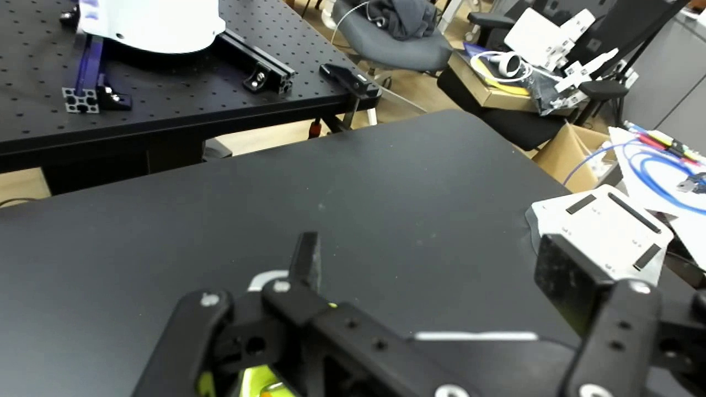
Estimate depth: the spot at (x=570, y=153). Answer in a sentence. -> The depth of the spot at (x=570, y=153) is 1471mm.
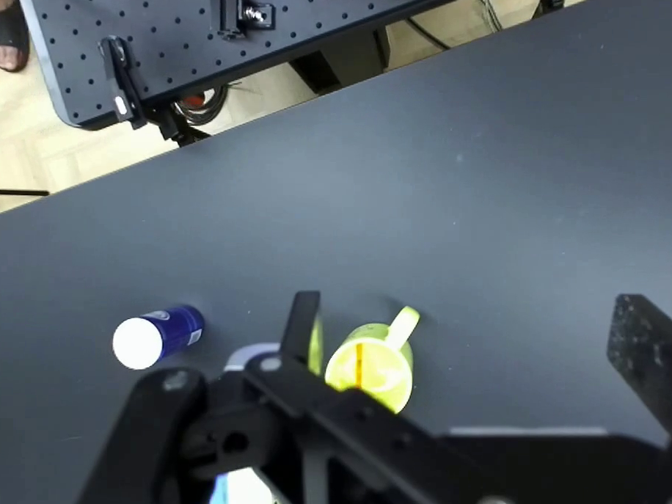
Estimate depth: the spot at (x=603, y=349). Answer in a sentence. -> The depth of the spot at (x=603, y=349) is 586mm.
